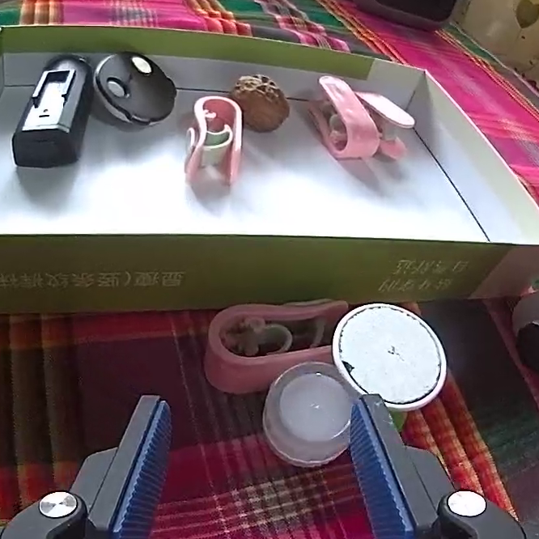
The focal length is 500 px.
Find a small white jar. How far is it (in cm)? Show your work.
Pixel: (313, 412)
Endpoints: (300, 467), (314, 362)
Span in pixels = sqrt((314 - 300)^2 + (467 - 362)^2) = 106 px
Physical span: about 2.9 cm
Depth = focal length * physical span / span in pixels = 500 * 2.9 / 106 = 13.7 cm
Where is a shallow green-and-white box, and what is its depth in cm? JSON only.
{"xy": [180, 282], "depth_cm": 14.8}
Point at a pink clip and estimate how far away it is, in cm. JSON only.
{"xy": [261, 351], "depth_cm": 14.7}
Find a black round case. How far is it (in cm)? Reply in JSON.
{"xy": [135, 96], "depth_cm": 20.9}
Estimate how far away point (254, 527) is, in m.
0.12
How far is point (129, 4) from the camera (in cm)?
32.5
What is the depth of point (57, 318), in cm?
14.8
